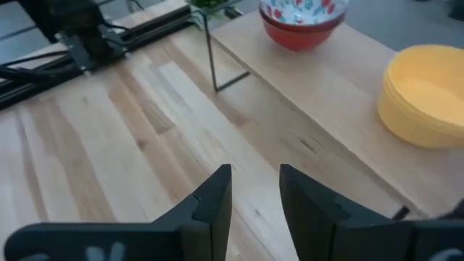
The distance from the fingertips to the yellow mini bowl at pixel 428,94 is 0.290 m.
